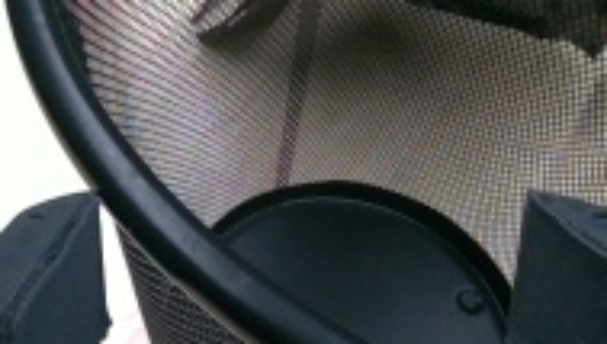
(1) the depth at the spot at pixel x=27, y=332 in centimeters?
Solution: Around 7.3 cm
(2) Kindly provide the distance between the spot at pixel x=20, y=197 and the spot at pixel x=49, y=281. (Unit: centimeters)
Solution: Around 34.4 cm
(3) Of the spot at pixel x=104, y=149 and the spot at pixel x=49, y=281, which is a longer way from the camera?
Solution: The spot at pixel x=104, y=149
(4) does the camera sit more than 10 cm from the spot at pixel x=605, y=255
Solution: No
(5) Give me the depth of the spot at pixel x=72, y=310. (Unit: centimeters)
Solution: Around 8.7 cm
(6) Estimate the camera's range to the spot at pixel x=59, y=255. (Unit: centimeters)
Solution: Around 8.4 cm
